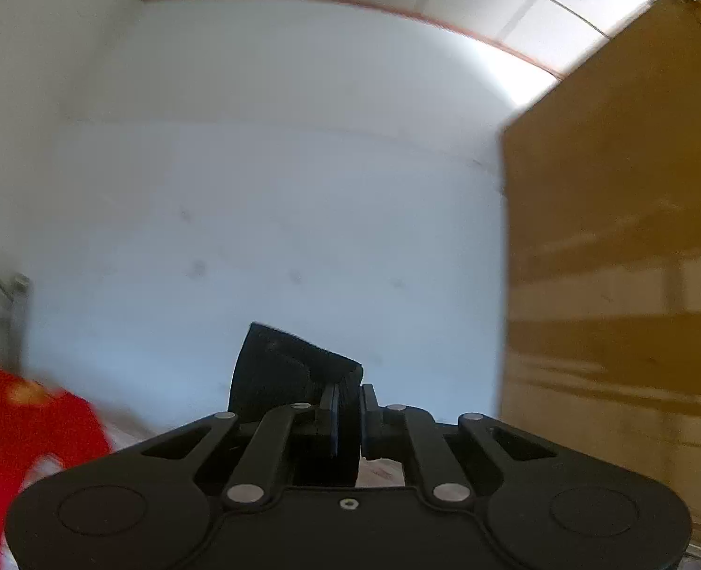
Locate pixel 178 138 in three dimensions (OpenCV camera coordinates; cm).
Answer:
(-80.7, -70.5, 142.0)

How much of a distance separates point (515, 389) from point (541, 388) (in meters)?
0.176

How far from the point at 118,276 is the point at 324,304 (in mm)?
919

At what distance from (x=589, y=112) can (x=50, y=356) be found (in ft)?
8.400

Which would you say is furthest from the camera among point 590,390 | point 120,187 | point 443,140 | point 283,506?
point 443,140

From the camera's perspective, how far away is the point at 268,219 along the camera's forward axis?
1448 millimetres

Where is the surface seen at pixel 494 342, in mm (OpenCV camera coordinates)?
(686, 267, 1560)

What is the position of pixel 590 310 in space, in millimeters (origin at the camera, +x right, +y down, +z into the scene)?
(856, 76, 1045)

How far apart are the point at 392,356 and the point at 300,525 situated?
57.00 inches

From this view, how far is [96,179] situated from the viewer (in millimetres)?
1314

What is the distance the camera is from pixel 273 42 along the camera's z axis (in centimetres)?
158.0

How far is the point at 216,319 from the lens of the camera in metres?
1.350

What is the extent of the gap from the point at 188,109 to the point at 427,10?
5.210 feet

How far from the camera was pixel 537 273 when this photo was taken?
54.62 inches

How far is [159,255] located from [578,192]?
1.731 m

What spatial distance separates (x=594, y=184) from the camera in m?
1.052

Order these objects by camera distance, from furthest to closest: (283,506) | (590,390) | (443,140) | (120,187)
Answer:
(443,140), (120,187), (590,390), (283,506)

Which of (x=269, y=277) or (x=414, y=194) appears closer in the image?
(x=269, y=277)

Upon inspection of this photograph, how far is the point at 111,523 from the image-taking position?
40mm

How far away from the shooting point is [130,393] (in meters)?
1.234

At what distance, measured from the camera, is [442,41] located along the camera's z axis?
1786mm

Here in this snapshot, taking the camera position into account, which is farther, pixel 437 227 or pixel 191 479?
pixel 437 227

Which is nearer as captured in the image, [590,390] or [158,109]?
[590,390]
